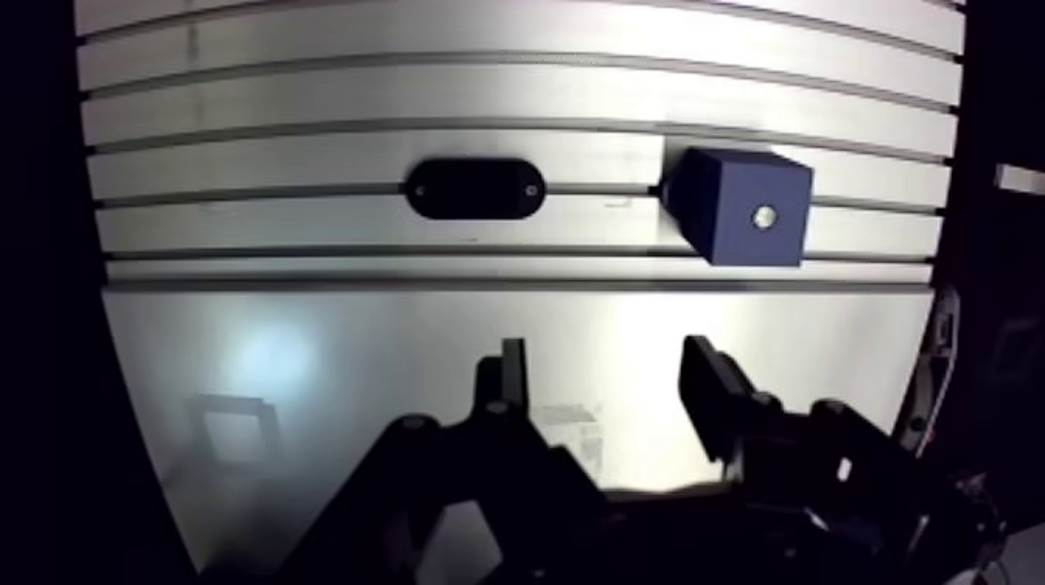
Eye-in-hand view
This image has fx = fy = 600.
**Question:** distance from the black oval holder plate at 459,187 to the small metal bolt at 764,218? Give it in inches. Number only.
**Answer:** 8.7

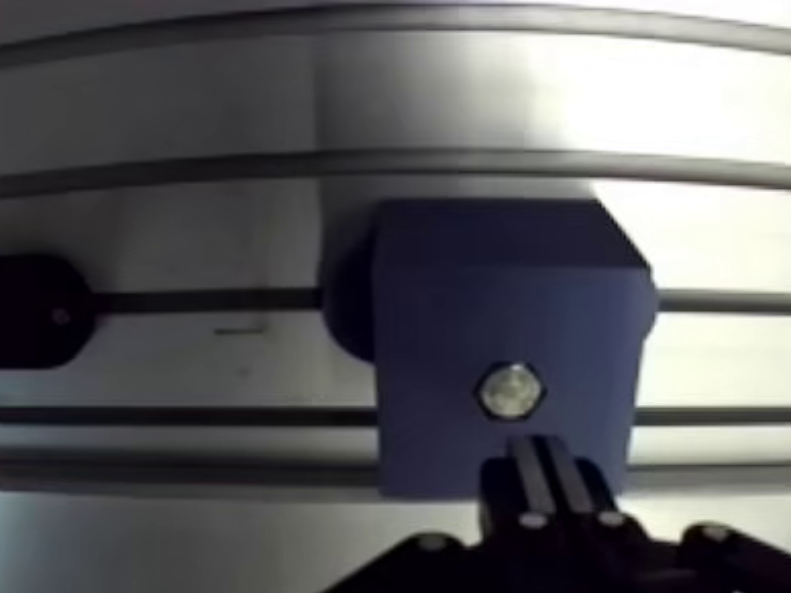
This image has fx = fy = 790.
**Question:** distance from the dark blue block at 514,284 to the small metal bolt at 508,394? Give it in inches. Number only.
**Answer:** 1.3

